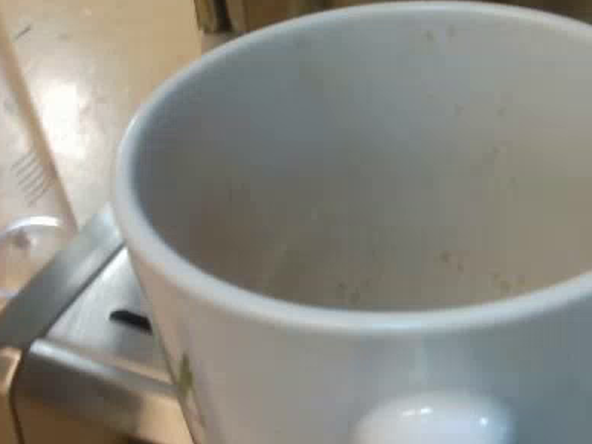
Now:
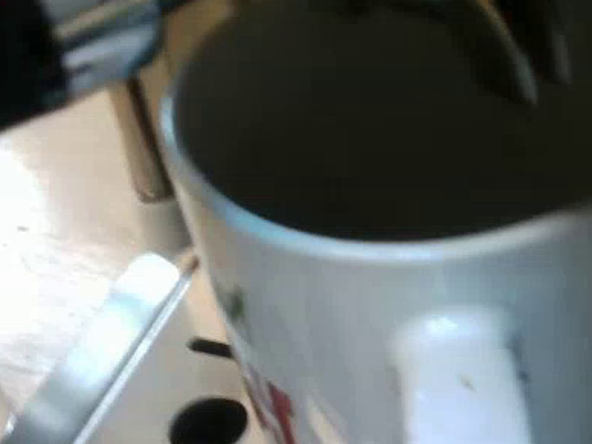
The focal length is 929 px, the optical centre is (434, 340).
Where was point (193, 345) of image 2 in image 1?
hidden
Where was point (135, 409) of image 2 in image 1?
hidden
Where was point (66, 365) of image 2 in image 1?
hidden
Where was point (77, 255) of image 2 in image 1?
hidden
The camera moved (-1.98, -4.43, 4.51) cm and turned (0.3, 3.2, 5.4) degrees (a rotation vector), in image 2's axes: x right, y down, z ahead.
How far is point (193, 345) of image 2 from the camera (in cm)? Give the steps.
Same point in image 1: hidden, so can't triangulate
Depth by eye ≈ 24.2 cm
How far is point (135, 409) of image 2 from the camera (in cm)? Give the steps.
Same point in image 1: hidden, so can't triangulate
Depth by eye ≈ 22.9 cm
